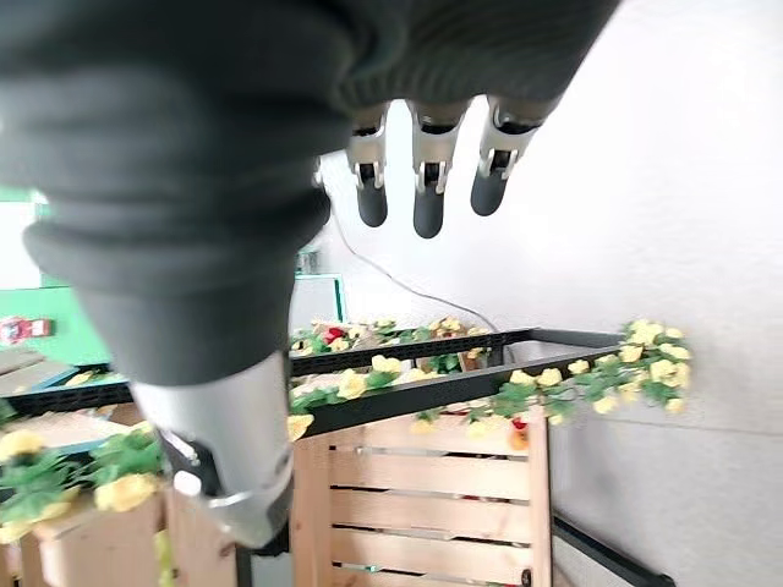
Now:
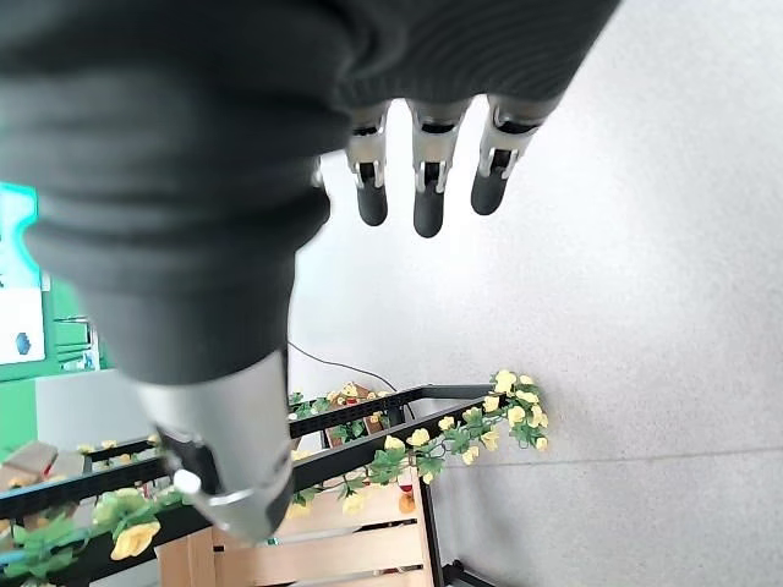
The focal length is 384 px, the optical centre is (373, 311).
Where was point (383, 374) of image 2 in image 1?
[483, 312]
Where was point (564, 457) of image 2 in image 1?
[702, 423]
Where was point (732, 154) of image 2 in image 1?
out of view
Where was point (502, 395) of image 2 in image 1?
[642, 347]
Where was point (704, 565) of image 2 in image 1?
out of view
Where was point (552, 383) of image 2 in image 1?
[705, 340]
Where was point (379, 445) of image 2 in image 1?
[501, 379]
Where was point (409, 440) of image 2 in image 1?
[539, 378]
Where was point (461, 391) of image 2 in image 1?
[579, 339]
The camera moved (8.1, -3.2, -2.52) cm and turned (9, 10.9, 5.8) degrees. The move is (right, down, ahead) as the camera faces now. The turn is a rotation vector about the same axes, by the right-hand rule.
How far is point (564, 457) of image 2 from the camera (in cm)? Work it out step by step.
In image 1: (702, 423)
Lens distortion: small
Corrected for the turn = (702, 423) rotated by (-9, -10.9, -5.8) degrees = (615, 444)
Shift in x = 615 − 564 = 51 px
Pixels from centre = 615 − 373 = 242 px
Depth = (focal length × move right − pixels from centre × move ahead) ÷ shift = (384 × 8.1 − 242 × (-2.52)) ÷ 51 = (3110.4 − (-609.84)) ÷ 51 = 3720.24 ÷ 51 = 72.9 cm
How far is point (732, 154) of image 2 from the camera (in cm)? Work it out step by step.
In image 1: out of view, so can't triangulate
Depth ≈ 52.5 cm
